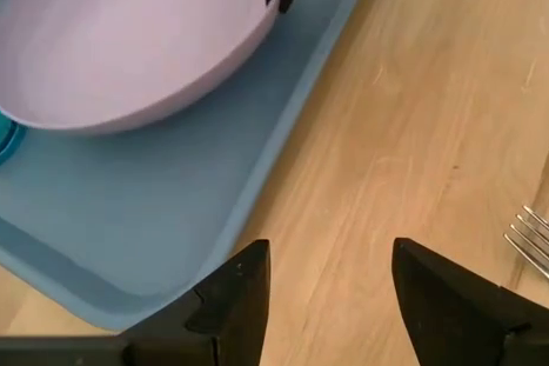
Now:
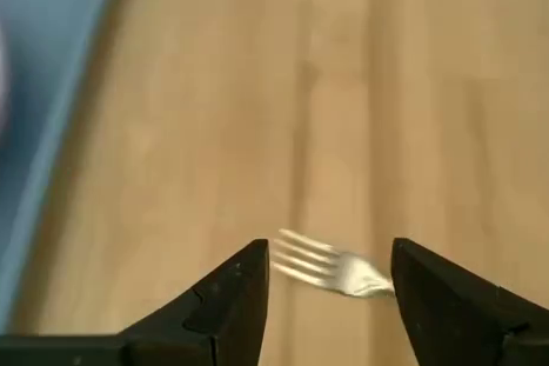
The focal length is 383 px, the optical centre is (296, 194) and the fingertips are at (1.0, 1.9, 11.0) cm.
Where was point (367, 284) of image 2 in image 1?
out of view
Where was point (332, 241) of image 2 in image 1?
out of view
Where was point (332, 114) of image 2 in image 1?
out of view
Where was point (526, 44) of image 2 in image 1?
out of view
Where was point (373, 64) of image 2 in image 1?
out of view
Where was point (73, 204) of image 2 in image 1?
[314, 129]
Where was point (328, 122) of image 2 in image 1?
out of view
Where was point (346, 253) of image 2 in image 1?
out of view
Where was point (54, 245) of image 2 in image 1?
[290, 160]
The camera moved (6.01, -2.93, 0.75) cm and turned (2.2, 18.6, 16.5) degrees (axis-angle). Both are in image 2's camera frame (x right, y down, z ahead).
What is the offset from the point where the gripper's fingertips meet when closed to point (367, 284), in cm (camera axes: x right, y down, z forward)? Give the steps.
Match in image 1: out of view, so can't triangulate
Estimated depth ≈ 21.9 cm
Right of the camera = (x − centre x) × depth / focal length = (367 − 296) × 21.9 / 383 = 4.1 cm
Down from the camera = (y − centre y) × depth / focal length = (284 − 194) × 21.9 / 383 = 5.1 cm
From the fingertips = (right, down, depth) − fingertips = (4.1, 5.1, 21.9) − (1.0, 1.9, 11.0) = (3.1, 3.2, 10.9) cm
Between the fingers? no
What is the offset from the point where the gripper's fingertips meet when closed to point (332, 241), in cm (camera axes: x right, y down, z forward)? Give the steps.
Match in image 1: out of view, so can't triangulate
Estimated depth ≈ 22.9 cm
Right of the camera = (x − centre x) × depth / focal length = (332 − 296) × 22.9 / 383 = 2.2 cm
Down from the camera = (y − centre y) × depth / focal length = (241 − 194) × 22.9 / 383 = 2.8 cm
From the fingertips = (right, down, depth) − fingertips = (2.2, 2.8, 22.9) − (1.0, 1.9, 11.0) = (1.2, 0.9, 11.9) cm
Between the fingers? no
